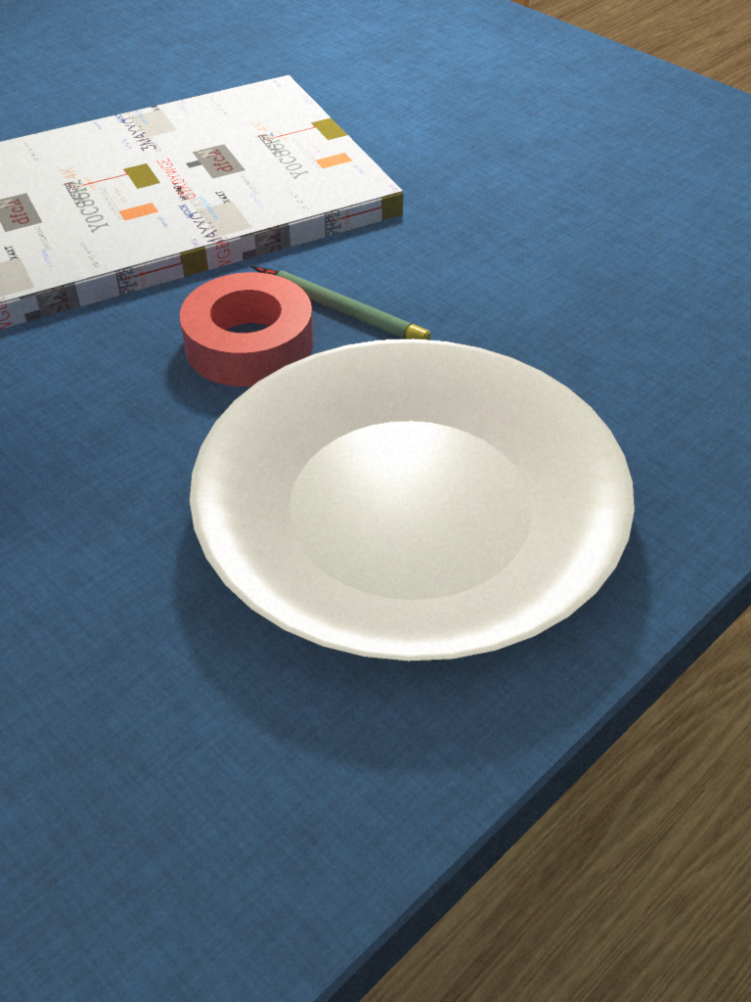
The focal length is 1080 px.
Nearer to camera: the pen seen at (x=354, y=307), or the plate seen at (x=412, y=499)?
The plate.
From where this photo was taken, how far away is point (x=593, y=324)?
0.507 metres.
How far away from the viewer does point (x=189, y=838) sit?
0.333 metres.
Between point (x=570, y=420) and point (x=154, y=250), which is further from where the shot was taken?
Point (x=154, y=250).
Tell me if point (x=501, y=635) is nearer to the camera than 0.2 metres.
No.
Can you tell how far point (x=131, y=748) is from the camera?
0.354 metres.
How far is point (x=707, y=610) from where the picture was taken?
0.392 metres.
